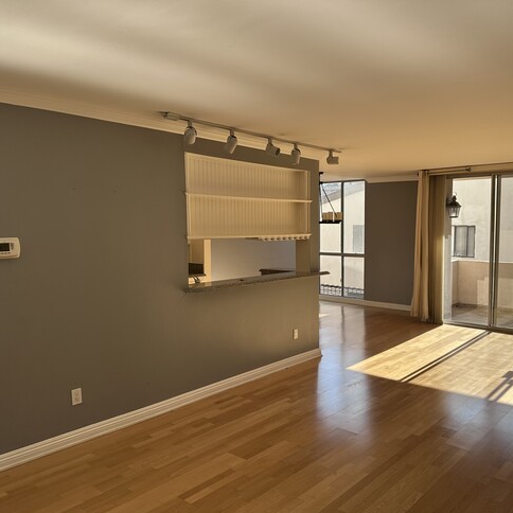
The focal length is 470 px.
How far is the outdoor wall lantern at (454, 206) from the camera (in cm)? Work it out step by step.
Edges: (452, 194), (455, 218)
Physical size ≈ 37.4 cm
Size in the image = √((455 − 452)² + (218 − 194)²) = 24 px
Depth = focal length × physical size ÷ size in the image = 470 × 37.4 ÷ 24 = 732.4 cm
